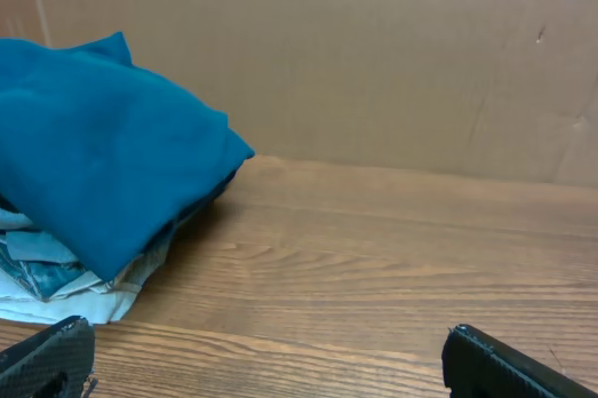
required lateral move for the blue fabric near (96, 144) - Left
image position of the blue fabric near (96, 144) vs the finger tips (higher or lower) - Higher
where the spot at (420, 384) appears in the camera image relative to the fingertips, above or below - Below
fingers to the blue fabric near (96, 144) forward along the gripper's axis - 18 cm
